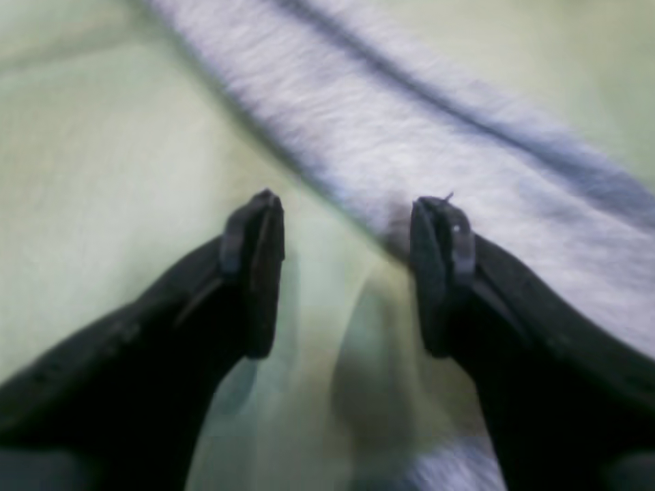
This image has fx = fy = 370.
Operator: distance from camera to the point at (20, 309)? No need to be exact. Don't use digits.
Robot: twelve centimetres
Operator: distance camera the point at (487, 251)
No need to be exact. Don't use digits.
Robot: eight centimetres
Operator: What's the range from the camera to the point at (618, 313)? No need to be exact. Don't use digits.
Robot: thirteen centimetres
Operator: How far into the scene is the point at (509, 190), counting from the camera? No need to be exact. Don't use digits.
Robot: fifteen centimetres
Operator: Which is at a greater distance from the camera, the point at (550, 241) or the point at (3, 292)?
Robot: the point at (550, 241)
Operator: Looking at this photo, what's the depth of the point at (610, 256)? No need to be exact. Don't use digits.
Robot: fourteen centimetres
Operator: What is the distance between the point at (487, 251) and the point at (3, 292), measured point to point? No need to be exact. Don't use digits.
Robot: fourteen centimetres
